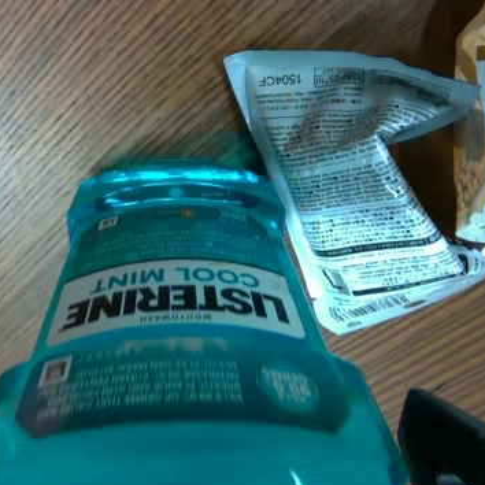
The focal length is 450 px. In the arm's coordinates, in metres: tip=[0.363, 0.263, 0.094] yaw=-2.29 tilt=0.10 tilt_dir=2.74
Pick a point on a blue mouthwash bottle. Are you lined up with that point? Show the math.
Blue mouthwash bottle: at (182, 392)
Where the gripper would land: (179, 203)
Offset right in the picture: about -0.001 m
Offset up in the picture: about 0.019 m, ignoring height (the point only appears below the landing spot because of the viewpoint)
Picture right, in the arm's axes = (cos(yaw), sin(yaw)) = (cos(-2.29), sin(-2.29)) = (-0.659, -0.752)
Picture up, in the arm's axes = (-sin(yaw), cos(yaw)) = (0.752, -0.659)
Move = offset right * picture right + offset up * picture up = -0.001 * (-0.659, -0.752) + 0.019 * (0.752, -0.659) = (0.015, -0.012) m
Target = tip + move = (0.363, 0.263) + (0.015, -0.012) = (0.378, 0.251) m
Length of the move = sqrt(0.015^2 + (-0.012)^2) = 0.019 m
Lined up (within 0.02 m)? 0.019 < 0.02, so yes
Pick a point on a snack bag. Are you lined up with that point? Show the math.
Snack bag: at (332, 103)
Where the gripper would land: (179, 203)
Offset right in the picture: about 0.050 m
Offset up in the picture: about 0.046 m
Picture right, in the arm's axes = (cos(yaw), sin(yaw)) = (cos(-2.29), sin(-2.29)) = (-0.659, -0.752)
Picture up, in the arm's axes = (-sin(yaw), cos(yaw)) = (0.752, -0.659)
Move = offset right * picture right + offset up * picture up = 0.050 * (-0.659, -0.752) + 0.046 * (0.752, -0.659) = (0.002, -0.068) m
Target = tip + move = (0.363, 0.263) + (0.002, -0.068) = (0.365, 0.195) m
Length of the move = sqrt(0.002^2 + (-0.068)^2) = 0.068 m
Lined up (within 0.02 m)? 0.068 >= 0.02, so no
